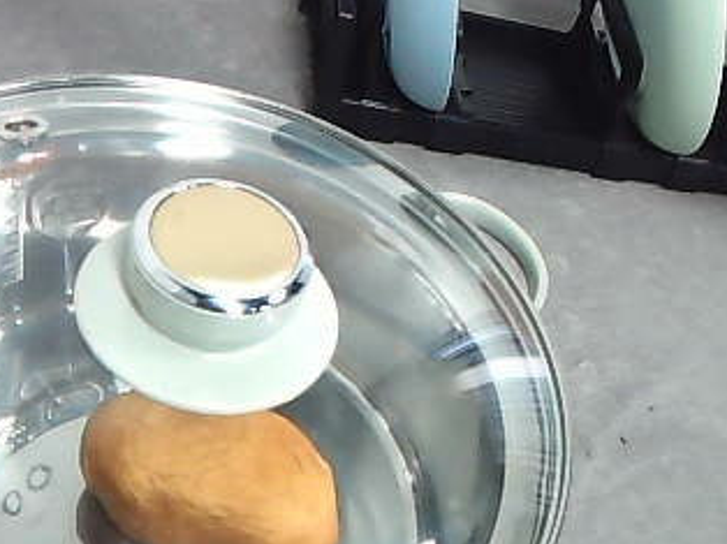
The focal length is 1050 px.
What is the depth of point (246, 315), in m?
0.266
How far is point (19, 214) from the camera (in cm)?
35.6
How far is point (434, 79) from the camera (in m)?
0.562
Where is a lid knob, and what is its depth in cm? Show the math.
Pixel: (225, 262)
Edge pixels: (135, 222), (295, 397)
Size in pixels = sqrt((295 - 135)**2 + (397 - 222)**2) = 237 px
Real size ~ 6.1 cm
Depth = focal length * real size / size in pixels = 1050 * 6.1 / 237 = 27.0 cm
